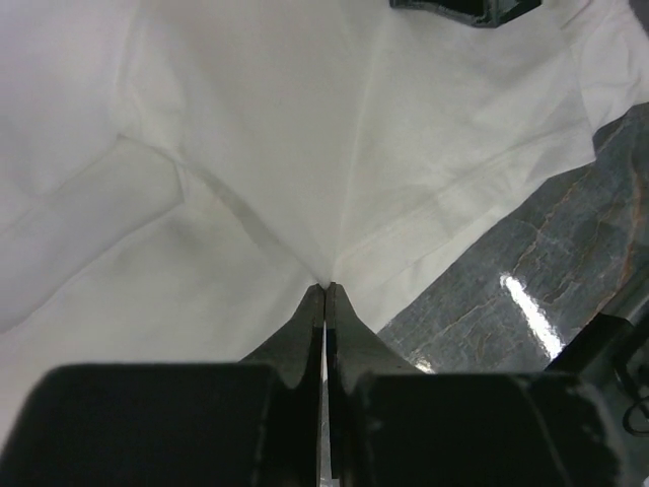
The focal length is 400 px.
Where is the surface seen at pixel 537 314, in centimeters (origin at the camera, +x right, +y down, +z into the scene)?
(12.3, 4.1, 23.4)

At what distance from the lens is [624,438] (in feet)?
0.869

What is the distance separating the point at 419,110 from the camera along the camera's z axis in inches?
7.24

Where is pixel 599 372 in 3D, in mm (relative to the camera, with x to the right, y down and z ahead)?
(176, 84, 257)

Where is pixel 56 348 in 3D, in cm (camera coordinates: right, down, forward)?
(-10.7, 4.0, 15.3)

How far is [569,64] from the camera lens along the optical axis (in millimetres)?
190

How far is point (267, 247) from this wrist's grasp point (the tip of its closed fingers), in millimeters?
41

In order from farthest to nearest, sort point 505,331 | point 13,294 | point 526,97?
point 505,331 > point 526,97 > point 13,294

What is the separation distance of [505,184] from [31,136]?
0.676 ft

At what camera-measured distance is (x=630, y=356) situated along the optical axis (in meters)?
0.255

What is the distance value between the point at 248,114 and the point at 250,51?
0.082 feet

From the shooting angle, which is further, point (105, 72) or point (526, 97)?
point (526, 97)

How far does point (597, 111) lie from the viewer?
210 millimetres

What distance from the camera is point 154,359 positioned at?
16.6 cm

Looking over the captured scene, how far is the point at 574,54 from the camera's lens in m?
0.192

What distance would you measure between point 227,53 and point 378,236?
100 mm

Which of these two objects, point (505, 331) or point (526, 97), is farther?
point (505, 331)

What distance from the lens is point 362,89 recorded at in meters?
0.177

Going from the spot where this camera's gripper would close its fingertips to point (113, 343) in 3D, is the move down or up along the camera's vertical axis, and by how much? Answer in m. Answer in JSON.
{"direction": "down", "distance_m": 0.021}

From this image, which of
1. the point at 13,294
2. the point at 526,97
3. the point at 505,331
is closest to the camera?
the point at 13,294

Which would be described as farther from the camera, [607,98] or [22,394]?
[607,98]

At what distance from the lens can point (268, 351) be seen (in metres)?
0.085

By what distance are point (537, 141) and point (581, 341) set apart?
0.452 feet

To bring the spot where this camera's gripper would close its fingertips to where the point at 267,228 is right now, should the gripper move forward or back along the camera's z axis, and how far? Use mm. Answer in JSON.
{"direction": "forward", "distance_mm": 25}

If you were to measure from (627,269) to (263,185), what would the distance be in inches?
9.47

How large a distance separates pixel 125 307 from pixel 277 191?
0.078m

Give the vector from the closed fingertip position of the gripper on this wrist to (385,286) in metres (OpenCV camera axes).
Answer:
(0.028, 0.001, 0.040)
